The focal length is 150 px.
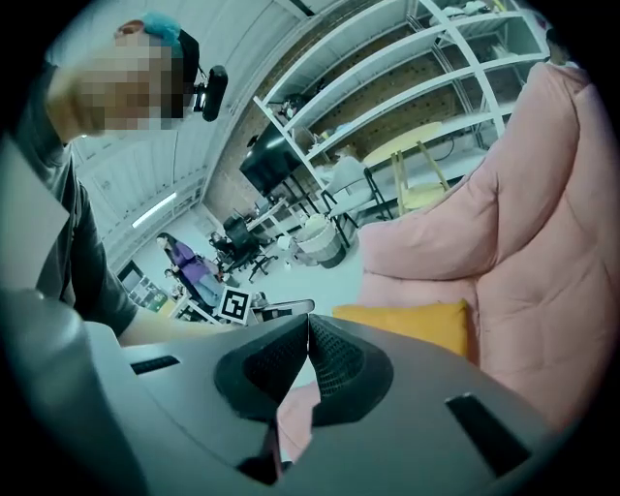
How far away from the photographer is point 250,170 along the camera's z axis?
2.270 meters

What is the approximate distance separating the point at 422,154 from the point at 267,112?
198.9 centimetres

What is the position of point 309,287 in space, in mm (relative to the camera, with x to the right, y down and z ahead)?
(-2, 442, 1510)

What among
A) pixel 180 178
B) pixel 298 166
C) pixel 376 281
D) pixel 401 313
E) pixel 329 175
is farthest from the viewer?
pixel 180 178

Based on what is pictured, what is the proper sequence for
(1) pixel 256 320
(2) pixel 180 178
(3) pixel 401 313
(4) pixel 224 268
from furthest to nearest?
(4) pixel 224 268, (2) pixel 180 178, (3) pixel 401 313, (1) pixel 256 320

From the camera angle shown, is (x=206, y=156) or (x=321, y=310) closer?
(x=321, y=310)

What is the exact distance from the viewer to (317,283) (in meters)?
1.473

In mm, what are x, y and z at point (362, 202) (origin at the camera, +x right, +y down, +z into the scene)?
(446, -358, 1165)

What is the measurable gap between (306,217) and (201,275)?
1918 millimetres

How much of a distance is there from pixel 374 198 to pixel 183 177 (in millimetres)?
4466

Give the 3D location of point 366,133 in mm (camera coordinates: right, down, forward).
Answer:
(757, -1494, 1593)

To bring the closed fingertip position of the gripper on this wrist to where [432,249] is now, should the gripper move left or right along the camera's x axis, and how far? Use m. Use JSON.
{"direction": "right", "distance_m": 0.314}

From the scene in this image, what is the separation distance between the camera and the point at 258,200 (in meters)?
2.835

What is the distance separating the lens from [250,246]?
2.482 m

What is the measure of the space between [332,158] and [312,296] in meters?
1.956

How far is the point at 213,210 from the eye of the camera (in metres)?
4.666

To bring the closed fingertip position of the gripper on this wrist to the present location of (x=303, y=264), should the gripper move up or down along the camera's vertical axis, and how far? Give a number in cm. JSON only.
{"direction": "down", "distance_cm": 20.5}

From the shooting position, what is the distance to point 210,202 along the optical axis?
4420 millimetres

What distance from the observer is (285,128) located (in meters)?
1.393

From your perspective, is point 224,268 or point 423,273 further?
point 224,268

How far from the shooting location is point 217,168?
3.192 m

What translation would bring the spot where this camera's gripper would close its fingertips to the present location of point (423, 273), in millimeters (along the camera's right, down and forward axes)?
(320, 25, 232)

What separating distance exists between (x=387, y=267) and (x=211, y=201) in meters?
5.535

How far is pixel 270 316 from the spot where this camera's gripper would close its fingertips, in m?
0.203

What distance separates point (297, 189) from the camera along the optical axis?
2.640 metres

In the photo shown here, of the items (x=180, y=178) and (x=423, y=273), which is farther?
(x=180, y=178)

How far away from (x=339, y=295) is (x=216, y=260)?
15.454ft
